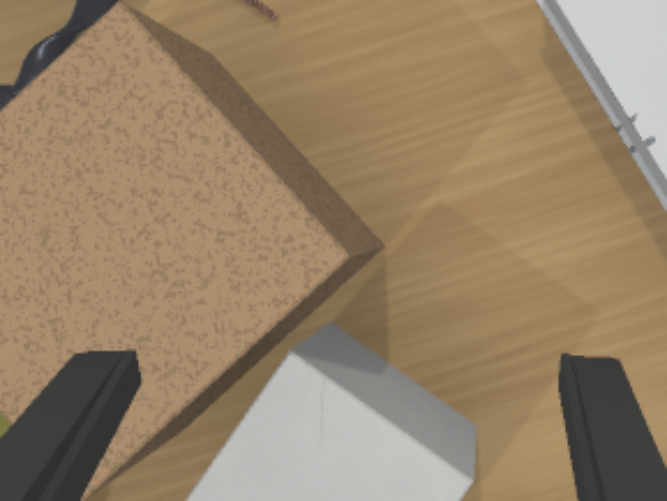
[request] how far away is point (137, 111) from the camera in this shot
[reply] 0.205m.
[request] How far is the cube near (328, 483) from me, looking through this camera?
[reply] 0.213m.
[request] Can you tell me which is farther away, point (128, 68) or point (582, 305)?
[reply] Point (582, 305).
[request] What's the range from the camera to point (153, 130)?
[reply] 0.204m.
